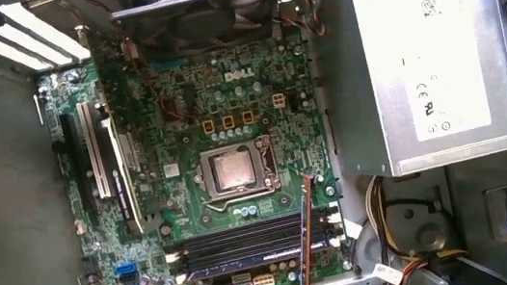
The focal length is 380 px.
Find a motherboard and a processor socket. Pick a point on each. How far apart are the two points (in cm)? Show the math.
Motherboard: at (187, 156), depth: about 35.2 cm
Processor socket: at (238, 170), depth: about 34.7 cm
Gap in the image plane: about 5.0 cm
Depth gap = 35.2 - 34.7 = 0.5 cm
Total distance = sqrt(gap in the image plane^2 + depth gap^2) = sqrt(5.0^2 + 0.5^2) = 5.0 cm
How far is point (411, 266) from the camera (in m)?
0.326
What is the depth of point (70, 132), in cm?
33.9
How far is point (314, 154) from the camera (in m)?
0.353
